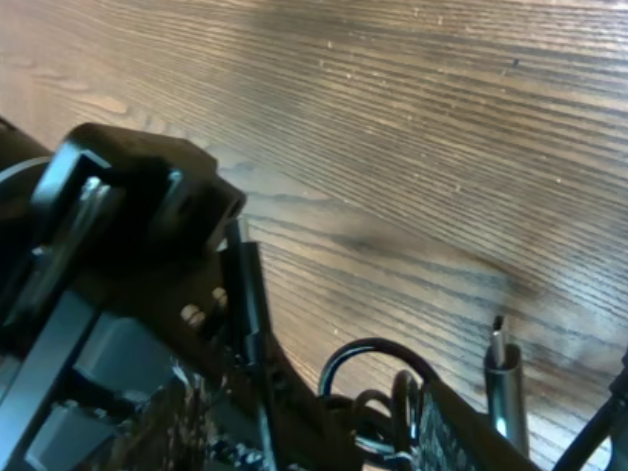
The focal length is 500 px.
Input: How far away does point <335, 169> sit from the point where this was shot?
Output: Approx. 26.7 cm.
Input: Point <204, 431> is how far from the camera?
Output: Approx. 9.5 cm.
Input: Taking point <37, 207> as the reference, how far behind it is point <567, 13> in depth?
Output: Approx. 5.4 cm.
Input: Would you say point <189, 462> or point <72, 287> is farther from the camera?
Output: Point <72, 287>.
